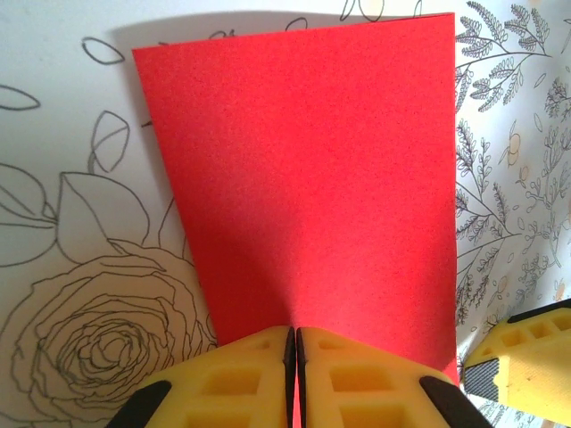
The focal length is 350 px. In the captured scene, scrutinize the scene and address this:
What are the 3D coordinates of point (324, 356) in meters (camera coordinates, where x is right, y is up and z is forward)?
(0.007, -0.029, 0.072)

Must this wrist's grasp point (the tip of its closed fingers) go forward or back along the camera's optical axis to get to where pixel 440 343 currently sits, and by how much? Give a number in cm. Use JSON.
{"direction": "forward", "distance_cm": 4.9}

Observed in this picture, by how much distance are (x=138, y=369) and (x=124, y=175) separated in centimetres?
4.1

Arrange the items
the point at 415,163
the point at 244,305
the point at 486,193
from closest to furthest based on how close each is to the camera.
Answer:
1. the point at 244,305
2. the point at 415,163
3. the point at 486,193

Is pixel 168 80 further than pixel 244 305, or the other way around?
pixel 244 305

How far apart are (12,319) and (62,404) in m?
0.02

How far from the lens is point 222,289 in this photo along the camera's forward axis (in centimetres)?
7.9

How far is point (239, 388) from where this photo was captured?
7.1 cm

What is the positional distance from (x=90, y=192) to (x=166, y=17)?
0.110ft

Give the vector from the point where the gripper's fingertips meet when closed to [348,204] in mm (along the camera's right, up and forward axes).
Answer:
(14, 37, 1)

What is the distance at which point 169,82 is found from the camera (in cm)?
6.3

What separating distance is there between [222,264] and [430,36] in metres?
0.09

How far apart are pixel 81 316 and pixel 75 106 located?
3.7cm

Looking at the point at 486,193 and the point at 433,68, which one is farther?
the point at 486,193

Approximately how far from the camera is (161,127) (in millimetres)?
64

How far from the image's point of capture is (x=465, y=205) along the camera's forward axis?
0.13 m

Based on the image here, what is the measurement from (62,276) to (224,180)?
0.112 ft

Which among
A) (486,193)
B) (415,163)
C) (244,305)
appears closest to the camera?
(244,305)

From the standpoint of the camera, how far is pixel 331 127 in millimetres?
85

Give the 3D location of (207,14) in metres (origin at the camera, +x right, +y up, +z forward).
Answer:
(-0.015, 0.038, 0.065)

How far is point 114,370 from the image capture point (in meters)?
0.07

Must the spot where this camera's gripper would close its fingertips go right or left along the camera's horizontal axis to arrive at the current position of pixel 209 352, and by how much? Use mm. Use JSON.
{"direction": "left", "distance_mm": 19}

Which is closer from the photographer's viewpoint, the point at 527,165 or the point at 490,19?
the point at 490,19

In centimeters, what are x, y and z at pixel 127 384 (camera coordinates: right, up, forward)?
(-3.3, -3.5, 7.1)

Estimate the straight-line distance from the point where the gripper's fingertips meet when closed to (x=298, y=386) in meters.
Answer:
0.01

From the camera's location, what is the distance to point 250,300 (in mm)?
84

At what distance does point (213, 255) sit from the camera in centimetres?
7.6
